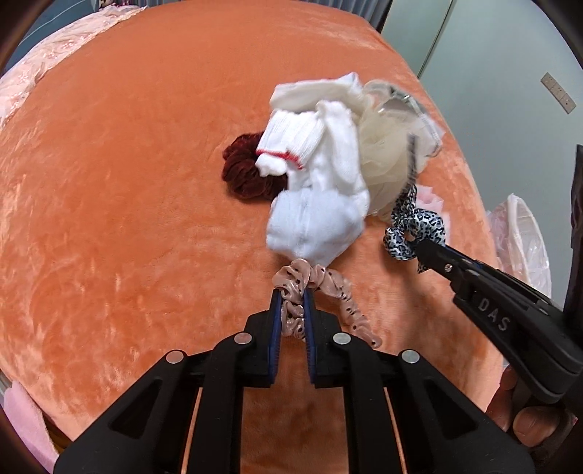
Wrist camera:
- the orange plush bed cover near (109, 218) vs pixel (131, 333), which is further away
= orange plush bed cover near (109, 218)
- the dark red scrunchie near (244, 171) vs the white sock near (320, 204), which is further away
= dark red scrunchie
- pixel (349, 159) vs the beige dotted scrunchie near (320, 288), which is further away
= pixel (349, 159)
